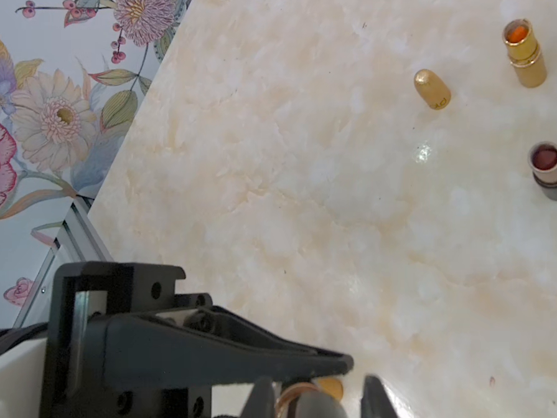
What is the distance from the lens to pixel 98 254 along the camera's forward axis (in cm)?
60.0

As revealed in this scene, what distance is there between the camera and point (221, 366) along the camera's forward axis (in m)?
0.139

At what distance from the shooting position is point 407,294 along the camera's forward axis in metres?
0.306

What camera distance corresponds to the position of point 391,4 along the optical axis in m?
0.357

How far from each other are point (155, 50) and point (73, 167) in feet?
0.668

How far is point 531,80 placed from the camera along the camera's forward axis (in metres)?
0.260

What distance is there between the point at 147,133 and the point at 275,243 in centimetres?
28.0

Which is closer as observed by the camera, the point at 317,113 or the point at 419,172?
the point at 419,172

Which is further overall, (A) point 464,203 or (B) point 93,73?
(B) point 93,73

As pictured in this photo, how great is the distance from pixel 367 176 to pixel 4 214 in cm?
54.1

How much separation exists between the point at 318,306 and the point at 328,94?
180 millimetres

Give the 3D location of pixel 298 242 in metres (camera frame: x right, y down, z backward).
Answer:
(0.019, 0.026, -0.381)

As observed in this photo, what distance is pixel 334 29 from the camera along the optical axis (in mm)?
395

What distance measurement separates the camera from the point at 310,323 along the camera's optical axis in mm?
358

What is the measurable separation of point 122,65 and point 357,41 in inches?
15.47

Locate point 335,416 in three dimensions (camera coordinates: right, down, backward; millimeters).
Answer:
(13, 44, -99)

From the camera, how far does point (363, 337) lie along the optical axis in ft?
1.061

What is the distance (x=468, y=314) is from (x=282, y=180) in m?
0.201

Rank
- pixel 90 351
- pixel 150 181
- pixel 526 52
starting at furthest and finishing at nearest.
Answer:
pixel 150 181 → pixel 526 52 → pixel 90 351

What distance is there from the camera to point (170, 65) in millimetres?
572

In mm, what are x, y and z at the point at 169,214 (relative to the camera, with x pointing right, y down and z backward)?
(-127, 3, -513)

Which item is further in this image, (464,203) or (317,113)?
(317,113)

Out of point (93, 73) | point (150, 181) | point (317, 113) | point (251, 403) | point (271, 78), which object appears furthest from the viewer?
point (93, 73)
